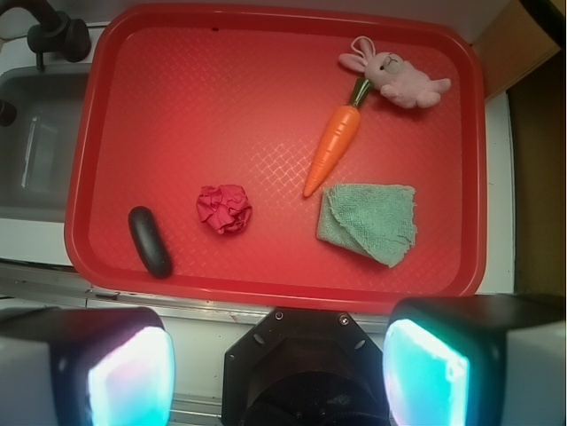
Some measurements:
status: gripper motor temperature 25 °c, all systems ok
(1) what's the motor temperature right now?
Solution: the gripper motor is at 25 °c.
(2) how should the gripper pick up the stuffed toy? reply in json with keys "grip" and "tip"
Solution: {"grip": "gentle pinch around the body", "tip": "avoid pulling on the ears or the thin loop"}
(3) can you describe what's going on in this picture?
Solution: a red tray sits next to a small grey sink, with a toy carrot, a plush bunny, a folded green cloth, a crumpled pinkish-red ball and a dark oblong object on it. two glowing gripper fingers poke in at the bottom of the view.
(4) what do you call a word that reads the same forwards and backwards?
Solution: a palindrome
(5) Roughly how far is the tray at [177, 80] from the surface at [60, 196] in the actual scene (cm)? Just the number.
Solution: 17.4
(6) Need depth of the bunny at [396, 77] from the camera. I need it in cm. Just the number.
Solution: 27.2
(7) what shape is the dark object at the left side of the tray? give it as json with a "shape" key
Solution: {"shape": "elongated with rounded ends"}
